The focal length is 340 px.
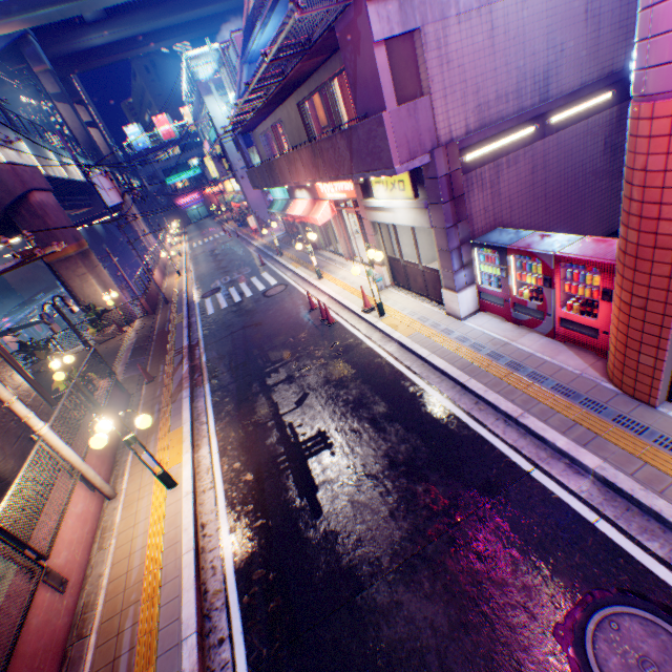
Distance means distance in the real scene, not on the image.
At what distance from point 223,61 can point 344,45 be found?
22892 millimetres

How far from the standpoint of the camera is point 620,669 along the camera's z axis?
3527 mm

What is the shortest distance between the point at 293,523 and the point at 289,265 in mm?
16000

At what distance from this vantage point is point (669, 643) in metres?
3.57

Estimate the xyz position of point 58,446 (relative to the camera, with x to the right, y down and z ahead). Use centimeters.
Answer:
(-580, 231, 701)

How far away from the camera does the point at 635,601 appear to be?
3.90 meters

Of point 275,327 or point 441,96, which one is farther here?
point 275,327

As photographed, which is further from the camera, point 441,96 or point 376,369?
point 376,369

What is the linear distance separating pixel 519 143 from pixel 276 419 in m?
9.19

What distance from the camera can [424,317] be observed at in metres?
10.2

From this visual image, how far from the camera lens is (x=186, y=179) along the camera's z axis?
7269cm

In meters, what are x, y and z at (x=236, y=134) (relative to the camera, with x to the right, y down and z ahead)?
(-5.54, -11.23, 18.77)

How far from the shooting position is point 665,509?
4.36m

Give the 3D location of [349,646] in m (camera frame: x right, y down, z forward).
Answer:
(0.17, 4.07, 4.41)

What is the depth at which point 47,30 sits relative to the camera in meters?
38.4

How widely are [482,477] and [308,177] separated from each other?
11.0 m

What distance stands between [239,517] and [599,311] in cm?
793

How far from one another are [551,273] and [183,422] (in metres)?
9.96

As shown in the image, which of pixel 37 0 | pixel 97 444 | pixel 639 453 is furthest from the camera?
pixel 37 0

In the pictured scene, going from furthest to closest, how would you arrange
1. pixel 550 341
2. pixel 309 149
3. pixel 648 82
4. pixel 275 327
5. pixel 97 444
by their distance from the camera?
pixel 275 327, pixel 309 149, pixel 550 341, pixel 97 444, pixel 648 82

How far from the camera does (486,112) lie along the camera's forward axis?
7.64 m

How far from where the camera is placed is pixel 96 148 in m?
41.1

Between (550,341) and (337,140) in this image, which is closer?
(550,341)
